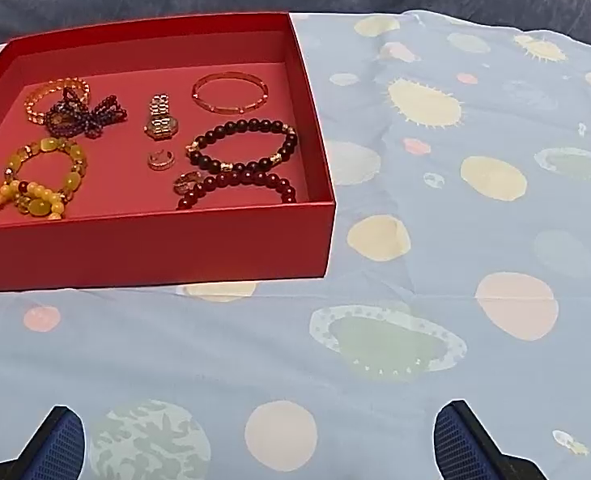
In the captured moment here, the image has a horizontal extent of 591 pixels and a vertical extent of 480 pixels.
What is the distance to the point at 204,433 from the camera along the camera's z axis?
0.192 meters

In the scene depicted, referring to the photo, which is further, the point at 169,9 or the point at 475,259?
the point at 169,9

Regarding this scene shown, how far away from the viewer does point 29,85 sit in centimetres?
38.8

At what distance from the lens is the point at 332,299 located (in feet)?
0.792

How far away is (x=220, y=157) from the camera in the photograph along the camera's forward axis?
0.318 metres

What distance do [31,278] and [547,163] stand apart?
34.5cm

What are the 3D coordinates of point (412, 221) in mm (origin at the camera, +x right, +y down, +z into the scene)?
(67, -11, 284)

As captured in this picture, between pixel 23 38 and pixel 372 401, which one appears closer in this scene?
pixel 372 401

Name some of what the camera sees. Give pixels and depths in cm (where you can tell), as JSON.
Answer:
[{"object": "small ring", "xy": [161, 159]}, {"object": "yellow bead bracelets", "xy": [36, 189]}, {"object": "red box", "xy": [112, 250], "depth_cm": 22.2}, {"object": "dark red bead bracelets", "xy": [246, 161]}, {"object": "thin gold bangle", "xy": [230, 90]}, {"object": "bench", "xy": [542, 238], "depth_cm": 28.0}]

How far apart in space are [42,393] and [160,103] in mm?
227

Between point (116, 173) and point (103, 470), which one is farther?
point (116, 173)

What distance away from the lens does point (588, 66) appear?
1.570ft

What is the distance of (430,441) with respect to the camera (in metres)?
0.194

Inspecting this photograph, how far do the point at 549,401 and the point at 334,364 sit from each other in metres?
0.105

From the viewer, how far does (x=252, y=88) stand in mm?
379

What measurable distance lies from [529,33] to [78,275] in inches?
21.80

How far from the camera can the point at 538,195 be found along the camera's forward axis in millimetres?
309

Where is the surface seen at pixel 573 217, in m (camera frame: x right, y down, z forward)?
(0.184, -0.018, 0.297)
